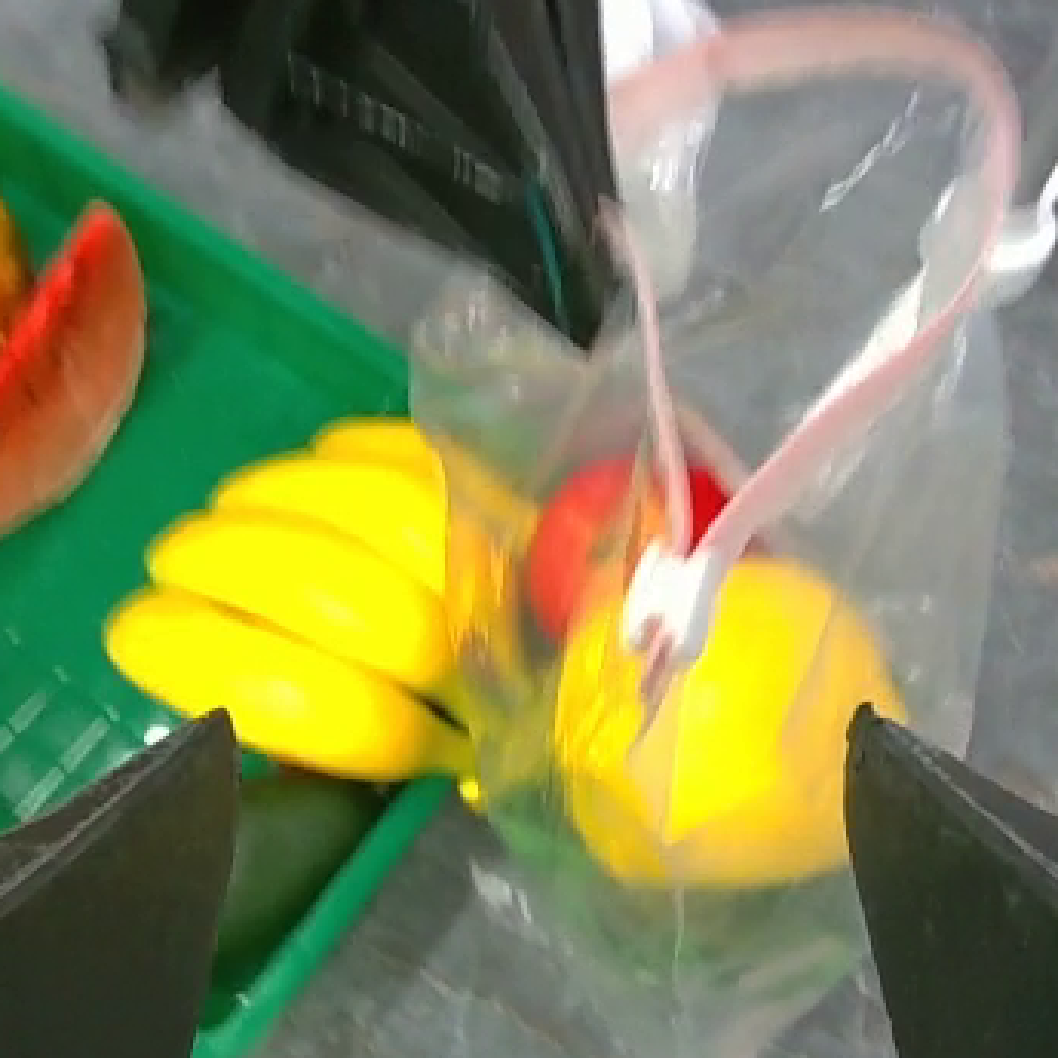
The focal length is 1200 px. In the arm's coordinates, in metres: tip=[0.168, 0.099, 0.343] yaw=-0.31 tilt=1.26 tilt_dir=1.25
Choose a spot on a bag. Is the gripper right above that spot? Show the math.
Bag: pixel (667, 544)
Going straight down, the gripper lands at: (519, 973)
Error right in the image ≈ 0.021 m
Error up in the image ≈ 0.039 m
Image right, in the arm's axes = (cos(yaw), sin(yaw)) = (cos(-0.31), sin(-0.31)) = (0.952, -0.305)
Image up, in the arm's axes = (-sin(yaw), cos(yaw)) = (0.305, 0.952)
Move = error right × image right + error up × image up = 0.021 × (0.952, -0.305) + 0.039 × (0.305, 0.952) = (0.032, 0.031) m
New position = tip + move = (0.168, 0.099) + (0.032, 0.031) = (0.200, 0.130) m
Length of the move = √(0.032² + 0.031²) = 0.045 m
Lined up (within 0.02 m)? 0.045 ≥ 0.02, so no
